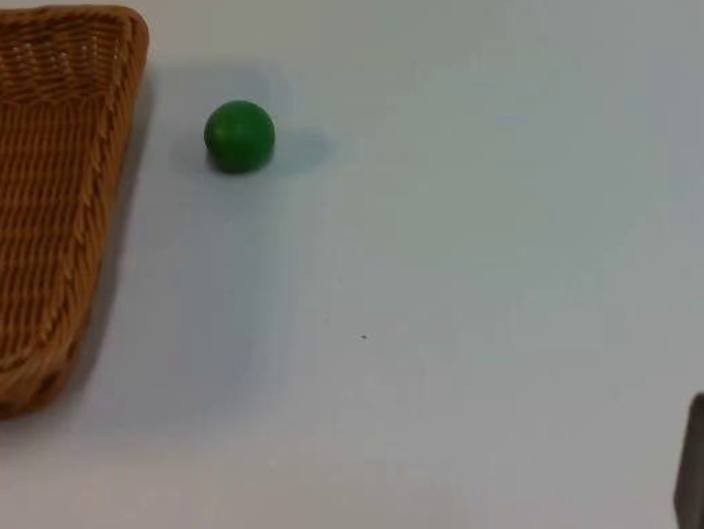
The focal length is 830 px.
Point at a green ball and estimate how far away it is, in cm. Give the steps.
Position in the image: (241, 131)
Opposite edges: (239, 101), (239, 172)
Span in the image = 172 − 101 = 71 px
Real span ≈ 4.5 cm
Distance from the camera = focal length × real span ÷ span in the image = 830 × 4.5 ÷ 71 = 52.6 cm
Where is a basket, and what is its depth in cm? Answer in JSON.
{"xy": [68, 60], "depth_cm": 58.0}
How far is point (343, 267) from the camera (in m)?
0.491
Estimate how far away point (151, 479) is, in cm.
40.6
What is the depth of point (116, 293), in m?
0.480
